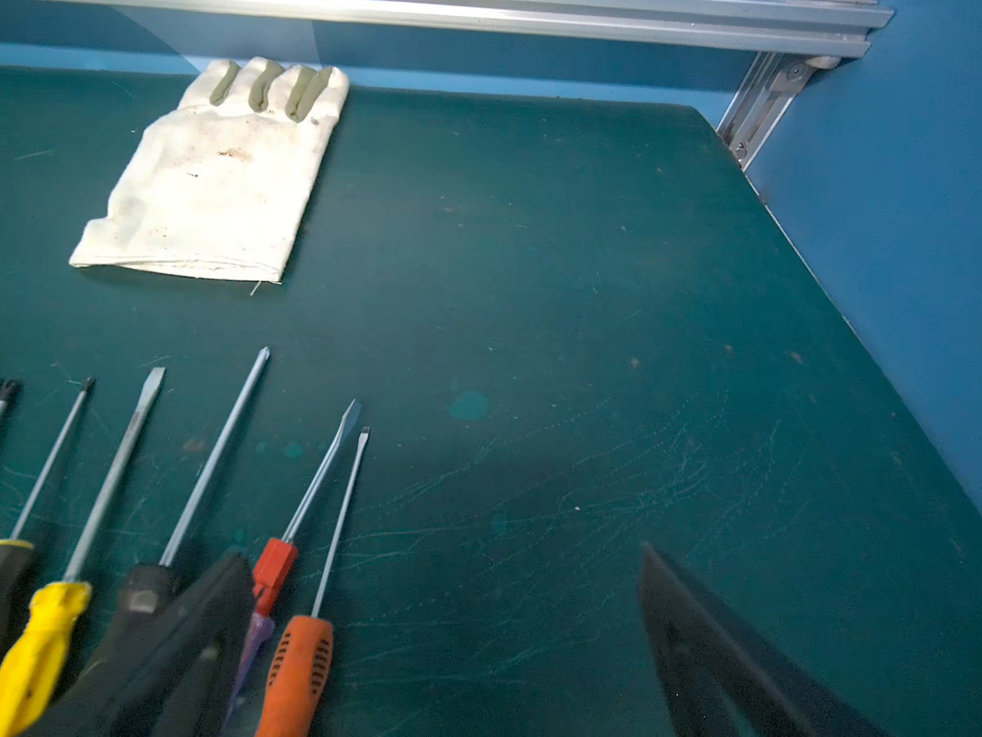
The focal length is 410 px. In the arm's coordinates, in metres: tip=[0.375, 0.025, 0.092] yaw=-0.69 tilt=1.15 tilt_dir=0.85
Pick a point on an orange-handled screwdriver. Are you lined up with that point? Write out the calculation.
Orange-handled screwdriver: at (296, 676)
Going straight down, the gripper lands at: (436, 644)
Gap right in the picture ≈ -0.047 m
Gap up in the picture ≈ -0.011 m
Picture right, in the arm's axes = (cos(yaw), sin(yaw)) = (cos(-0.69), sin(-0.69)) = (0.771, -0.637)
Picture up, in the arm's axes = (-sin(yaw), cos(yaw)) = (0.637, 0.771)
Move = gap right * picture right + gap up * picture up = -0.047 * (0.771, -0.637) + (-0.011) * (0.637, 0.771) = (-0.043, 0.021) m
New position = tip + move = (0.375, 0.025) + (-0.043, 0.021) = (0.332, 0.046) m
Distance to move = sqrt((-0.043)^2 + 0.021^2) = 0.048 m
Lined up (within 0.02 m)? 0.048 >= 0.02, so no
